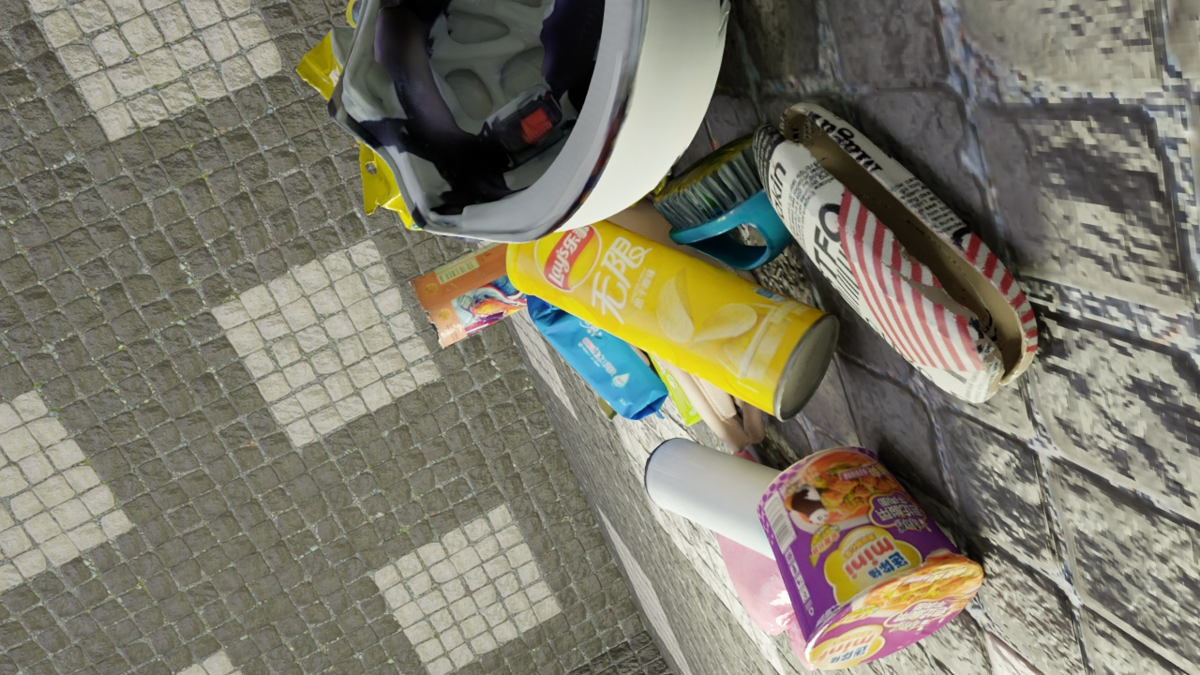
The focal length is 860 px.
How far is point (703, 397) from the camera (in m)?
0.667
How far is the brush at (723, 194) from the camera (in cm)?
51.2
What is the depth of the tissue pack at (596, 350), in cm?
74.2
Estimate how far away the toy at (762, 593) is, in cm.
77.8
